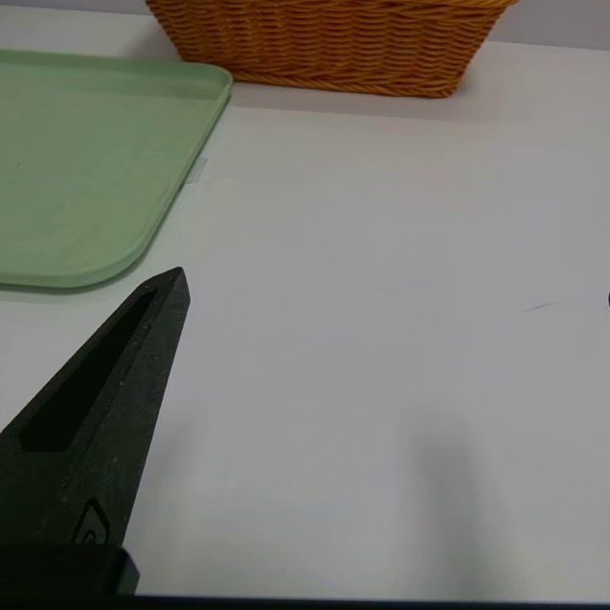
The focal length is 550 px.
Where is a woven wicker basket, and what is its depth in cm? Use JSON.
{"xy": [392, 47], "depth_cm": 40.9}
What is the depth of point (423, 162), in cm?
36.6
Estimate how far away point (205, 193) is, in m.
0.322
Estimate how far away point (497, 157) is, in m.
0.378
